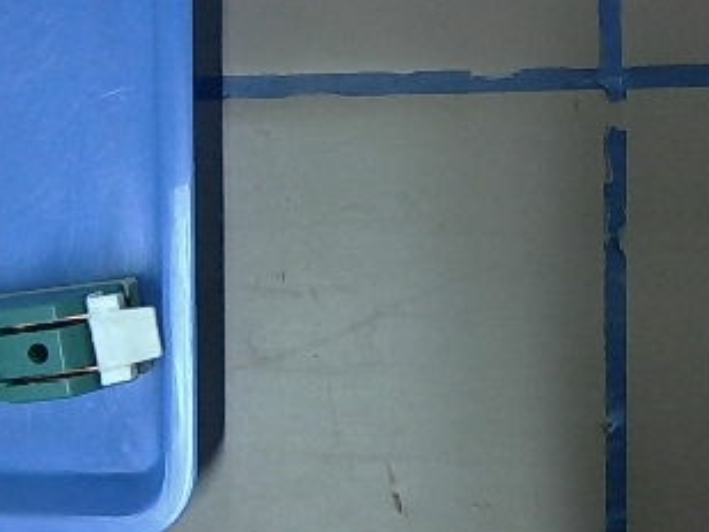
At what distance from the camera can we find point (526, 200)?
474 millimetres

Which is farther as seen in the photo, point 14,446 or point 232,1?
point 14,446

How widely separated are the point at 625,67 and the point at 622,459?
179 millimetres

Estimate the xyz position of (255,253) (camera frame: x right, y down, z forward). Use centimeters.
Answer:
(-4.4, -0.6, 49.0)

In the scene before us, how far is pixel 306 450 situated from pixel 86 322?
0.381 feet

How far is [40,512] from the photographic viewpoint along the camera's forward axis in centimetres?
49.0

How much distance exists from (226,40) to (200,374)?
0.501 feet

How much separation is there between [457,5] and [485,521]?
237 millimetres

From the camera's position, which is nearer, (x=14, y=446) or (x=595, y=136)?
(x=595, y=136)

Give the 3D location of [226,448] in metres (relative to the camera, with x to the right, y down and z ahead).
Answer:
(-0.059, 0.085, 0.504)

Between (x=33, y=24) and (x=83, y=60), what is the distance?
1.06 inches

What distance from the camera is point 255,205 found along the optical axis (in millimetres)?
488

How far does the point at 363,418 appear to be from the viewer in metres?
0.495

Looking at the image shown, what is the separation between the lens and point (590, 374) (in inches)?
18.94

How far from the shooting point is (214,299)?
0.495 m

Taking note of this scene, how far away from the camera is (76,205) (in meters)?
0.495

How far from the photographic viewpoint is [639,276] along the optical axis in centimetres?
47.3

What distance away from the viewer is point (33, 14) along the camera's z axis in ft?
1.595

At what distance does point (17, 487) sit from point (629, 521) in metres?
0.284

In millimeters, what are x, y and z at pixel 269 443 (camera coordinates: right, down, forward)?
(-39, 83, 501)
